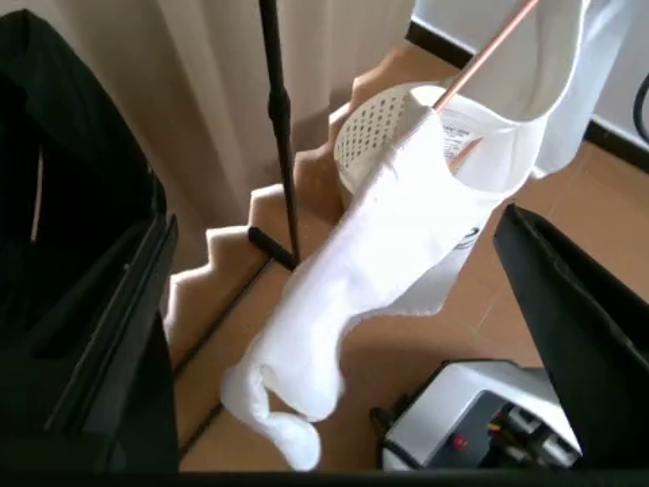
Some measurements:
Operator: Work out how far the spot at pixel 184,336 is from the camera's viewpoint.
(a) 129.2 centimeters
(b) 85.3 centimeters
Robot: a
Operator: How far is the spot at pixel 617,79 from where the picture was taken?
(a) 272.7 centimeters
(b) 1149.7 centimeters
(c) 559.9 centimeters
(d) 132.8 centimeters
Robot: d
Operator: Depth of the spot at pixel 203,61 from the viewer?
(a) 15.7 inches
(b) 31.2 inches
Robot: b
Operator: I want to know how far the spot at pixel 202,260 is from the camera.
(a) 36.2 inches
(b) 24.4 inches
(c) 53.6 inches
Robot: c
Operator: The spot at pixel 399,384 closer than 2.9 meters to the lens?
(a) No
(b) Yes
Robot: b
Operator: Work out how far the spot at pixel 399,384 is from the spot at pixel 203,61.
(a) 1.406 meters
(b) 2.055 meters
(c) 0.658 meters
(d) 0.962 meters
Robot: d
